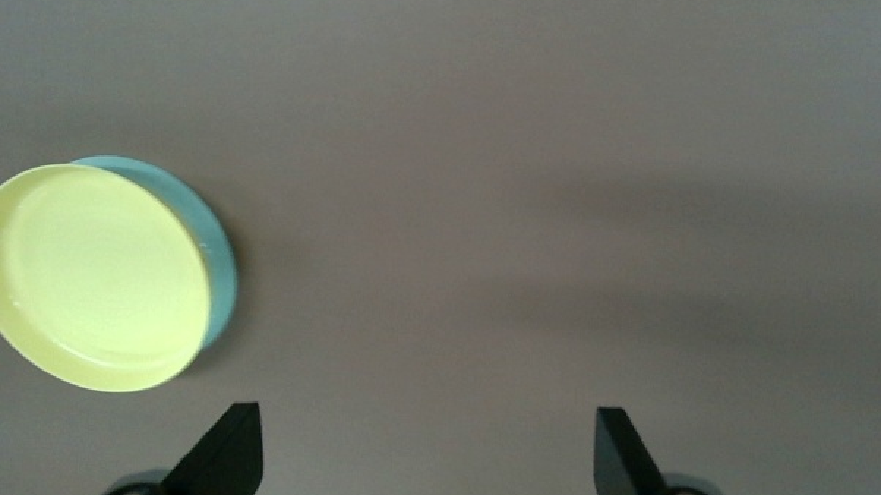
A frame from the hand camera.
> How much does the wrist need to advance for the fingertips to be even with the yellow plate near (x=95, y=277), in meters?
0.288
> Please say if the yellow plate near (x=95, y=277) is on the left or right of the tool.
left
